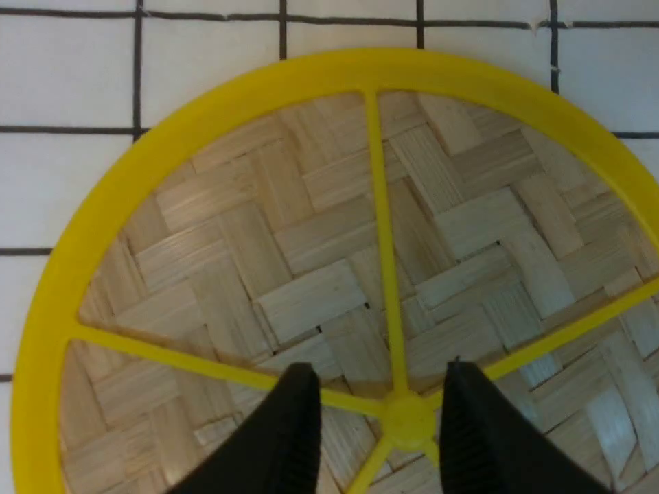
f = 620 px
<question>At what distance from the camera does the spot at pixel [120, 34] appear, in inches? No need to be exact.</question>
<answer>8</answer>
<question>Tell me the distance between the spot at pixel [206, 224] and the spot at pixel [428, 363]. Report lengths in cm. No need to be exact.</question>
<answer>7</answer>
